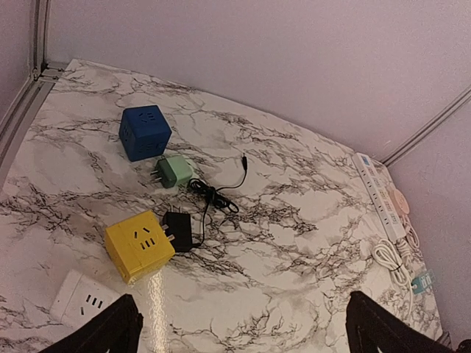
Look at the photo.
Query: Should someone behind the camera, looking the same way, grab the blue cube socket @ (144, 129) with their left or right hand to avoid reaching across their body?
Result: left
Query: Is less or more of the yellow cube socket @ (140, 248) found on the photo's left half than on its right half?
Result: more
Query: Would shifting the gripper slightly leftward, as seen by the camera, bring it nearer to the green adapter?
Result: yes
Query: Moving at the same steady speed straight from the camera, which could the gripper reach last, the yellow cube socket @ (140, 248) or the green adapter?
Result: the green adapter
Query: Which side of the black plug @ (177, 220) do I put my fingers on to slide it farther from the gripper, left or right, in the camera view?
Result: right
